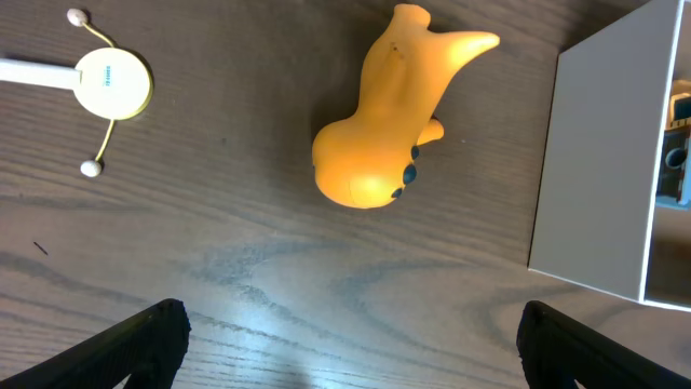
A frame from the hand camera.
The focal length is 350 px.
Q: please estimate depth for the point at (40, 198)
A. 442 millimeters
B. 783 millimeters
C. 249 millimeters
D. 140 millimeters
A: C
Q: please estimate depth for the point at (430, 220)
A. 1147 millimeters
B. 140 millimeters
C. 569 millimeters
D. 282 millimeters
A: D
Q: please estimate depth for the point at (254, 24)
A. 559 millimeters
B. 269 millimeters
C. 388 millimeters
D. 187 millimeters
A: B
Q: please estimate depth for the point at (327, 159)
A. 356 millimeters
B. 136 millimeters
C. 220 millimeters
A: C
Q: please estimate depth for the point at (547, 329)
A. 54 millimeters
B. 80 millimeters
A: B
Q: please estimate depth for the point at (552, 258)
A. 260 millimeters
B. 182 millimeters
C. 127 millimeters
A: A
